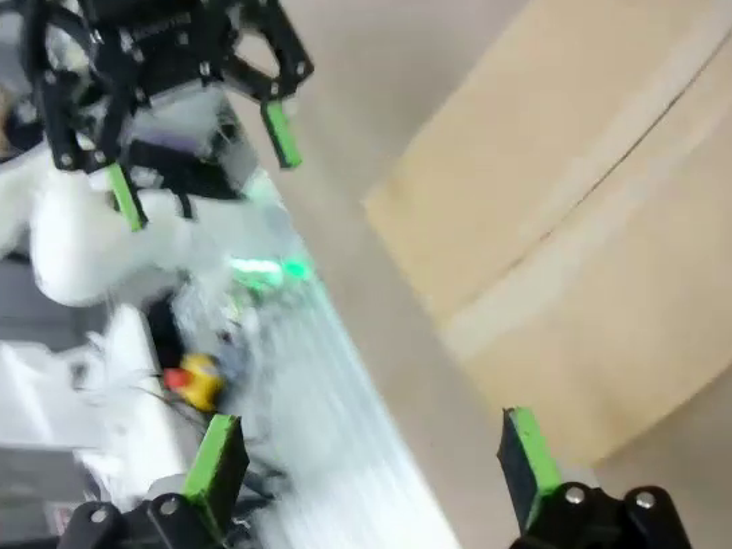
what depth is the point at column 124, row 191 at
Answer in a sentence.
The distance from the camera to the point at column 124, row 191 comes out to 23.0 centimeters.
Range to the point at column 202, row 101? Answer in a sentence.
The camera is separated from the point at column 202, row 101 by 202.4 centimeters.
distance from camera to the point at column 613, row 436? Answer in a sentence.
In camera coordinates, the point at column 613, row 436 has a depth of 23.0 centimeters.
